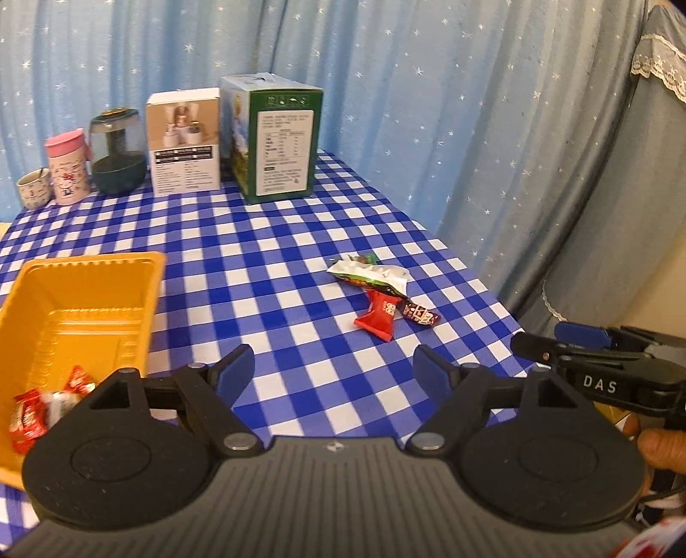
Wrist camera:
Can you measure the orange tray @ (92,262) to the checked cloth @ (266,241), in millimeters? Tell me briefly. The orange tray @ (92,262) and the checked cloth @ (266,241) sit about 255 millimeters from each other.
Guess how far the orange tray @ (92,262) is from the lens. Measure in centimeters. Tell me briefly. The depth of the orange tray @ (92,262) is 29.5 centimeters.
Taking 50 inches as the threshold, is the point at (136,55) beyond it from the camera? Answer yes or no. no
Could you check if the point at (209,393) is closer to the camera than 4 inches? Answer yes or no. yes
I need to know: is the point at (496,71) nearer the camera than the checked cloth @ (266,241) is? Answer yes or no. no
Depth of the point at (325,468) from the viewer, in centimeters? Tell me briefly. The point at (325,468) has a depth from the camera of 5.3 centimeters.
